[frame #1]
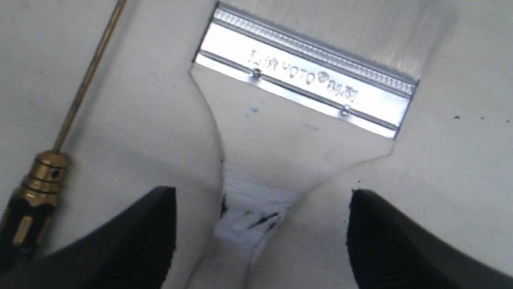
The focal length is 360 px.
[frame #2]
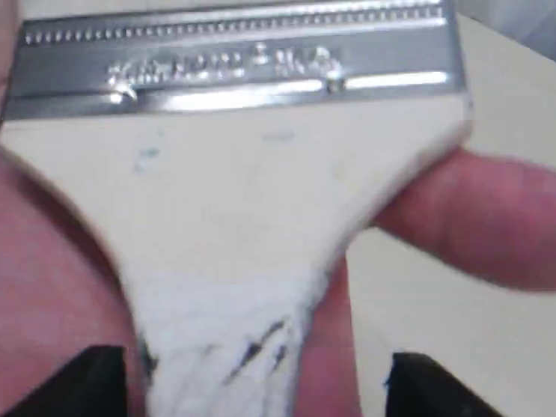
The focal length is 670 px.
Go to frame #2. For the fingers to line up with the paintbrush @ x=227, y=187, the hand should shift 0.005 m left.
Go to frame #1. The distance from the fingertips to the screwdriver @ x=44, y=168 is 0.095 m.
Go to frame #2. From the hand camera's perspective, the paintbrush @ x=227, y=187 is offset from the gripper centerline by 0.037 m up.
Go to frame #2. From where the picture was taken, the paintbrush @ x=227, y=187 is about 0.117 m away.
